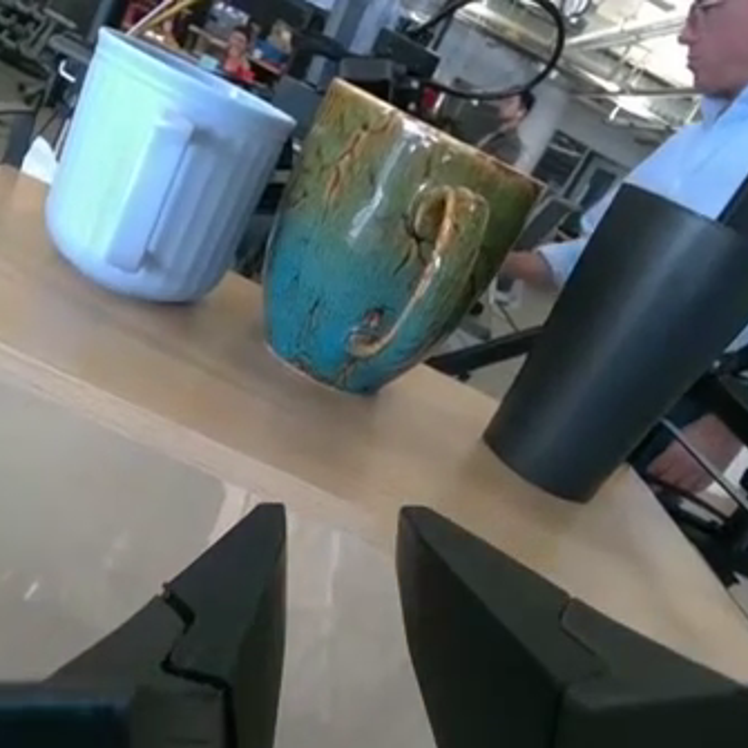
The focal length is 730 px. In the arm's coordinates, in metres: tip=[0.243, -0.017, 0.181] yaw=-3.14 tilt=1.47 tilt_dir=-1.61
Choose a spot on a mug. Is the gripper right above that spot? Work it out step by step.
Mug: pixel (175, 141)
Where the gripper would land: below the picture
Error right in the picture ≈ -0.060 m
Error up in the picture ≈ 0.187 m
Picture right, in the arm's axes = (cos(yaw), sin(yaw)) = (cos(-3.14), sin(-3.14)) = (-1.000, -0.002)
Picture up, in the arm's axes = (-sin(yaw), cos(yaw)) = (0.002, -1.000)
Move = error right × picture right + error up × picture up = -0.060 × (-1.000, -0.002) + 0.187 × (0.002, -1.000) = (0.060, -0.187) m
Target = tip + move = (0.243, -0.017) + (0.060, -0.187) = (0.303, -0.204) m
Distance to move = √(0.060² + (-0.187)²) = 0.196 m
Lined up (within 0.02 m)? 0.196 ≥ 0.02, so no
